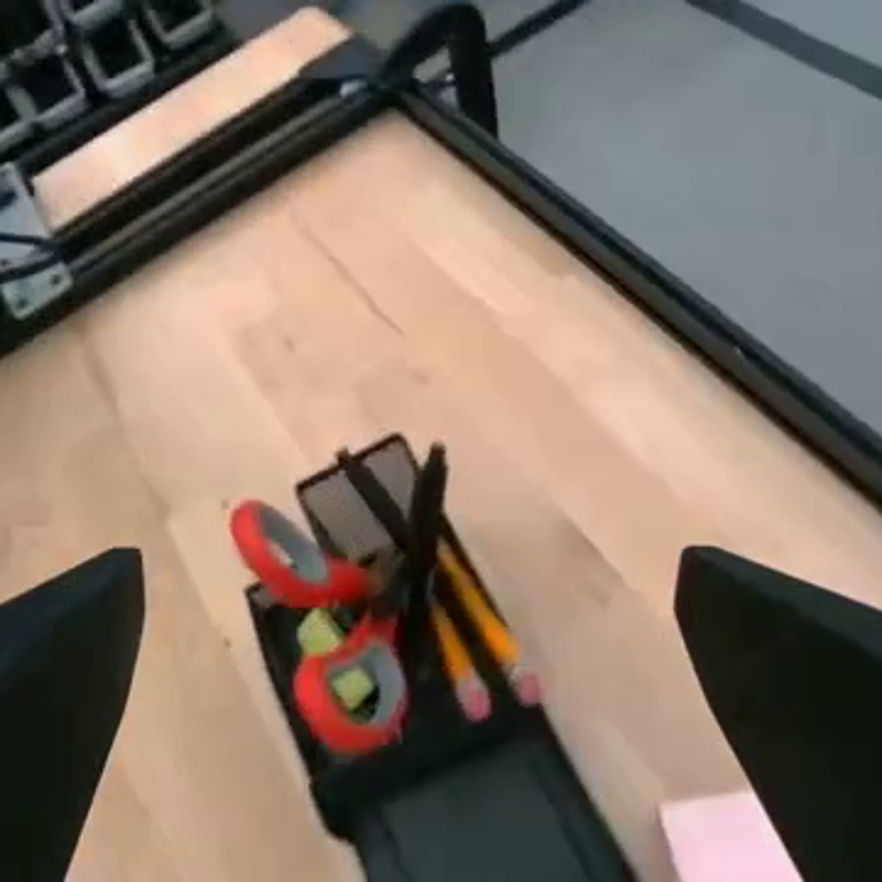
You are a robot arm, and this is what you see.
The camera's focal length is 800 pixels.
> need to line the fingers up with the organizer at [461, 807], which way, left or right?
Right.
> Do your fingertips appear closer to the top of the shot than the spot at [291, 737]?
Yes.
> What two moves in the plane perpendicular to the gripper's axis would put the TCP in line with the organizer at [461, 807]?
Right: 4.7 cm and down: 22.0 cm.
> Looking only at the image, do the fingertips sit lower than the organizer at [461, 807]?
No.
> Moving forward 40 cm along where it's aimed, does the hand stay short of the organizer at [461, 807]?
No.
